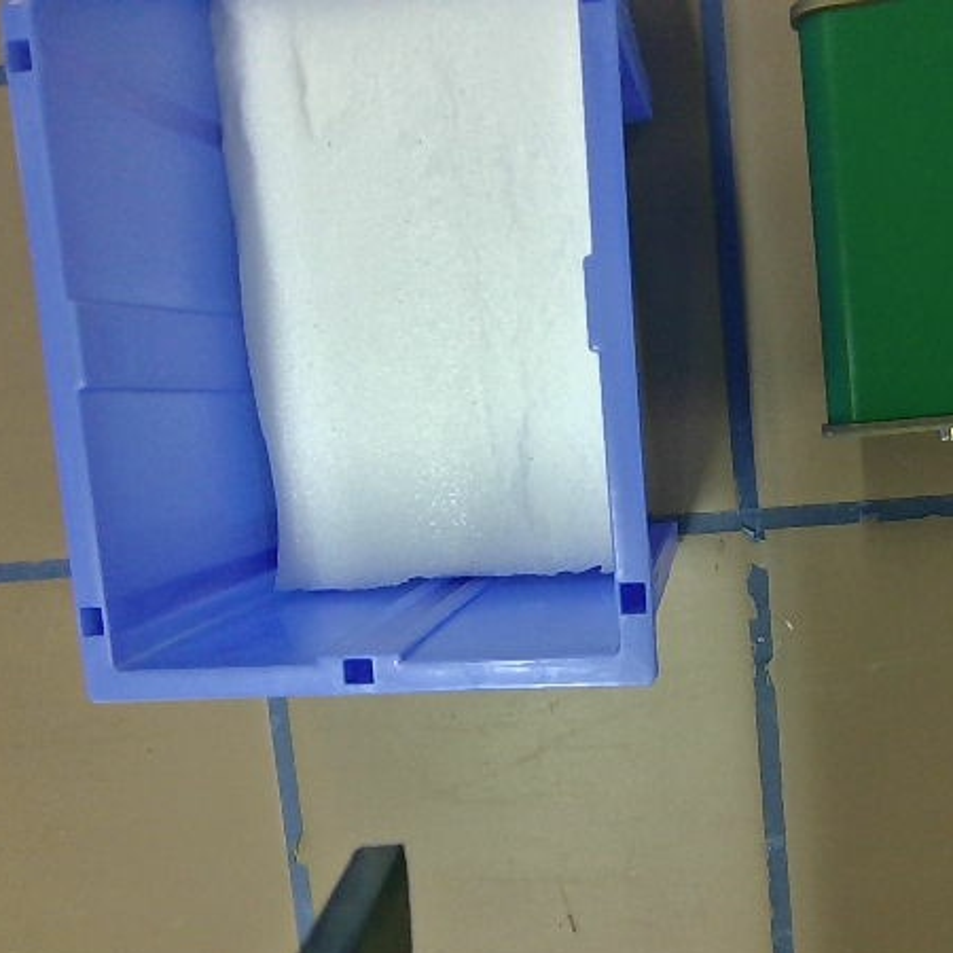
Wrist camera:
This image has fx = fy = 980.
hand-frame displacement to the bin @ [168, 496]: Left: 7.5 inches; up: 1.5 inches; forward: 8.7 inches.
